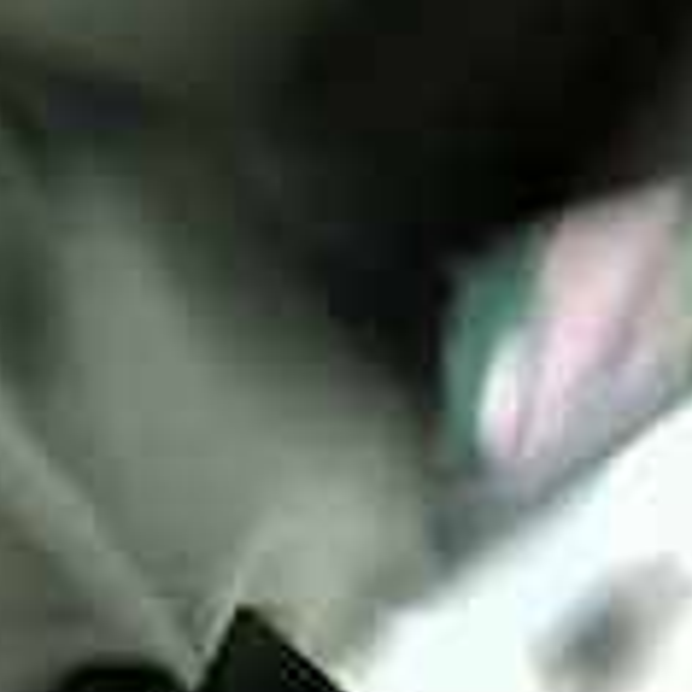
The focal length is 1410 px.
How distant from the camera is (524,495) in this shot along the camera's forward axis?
59.3 cm

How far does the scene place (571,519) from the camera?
23.98 inches

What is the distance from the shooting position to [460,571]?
0.57 meters

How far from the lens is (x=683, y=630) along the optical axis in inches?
26.02

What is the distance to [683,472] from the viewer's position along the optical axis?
0.66 metres

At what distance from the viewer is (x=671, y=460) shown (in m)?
0.65

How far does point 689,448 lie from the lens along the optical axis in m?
0.66

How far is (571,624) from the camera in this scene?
0.61 m
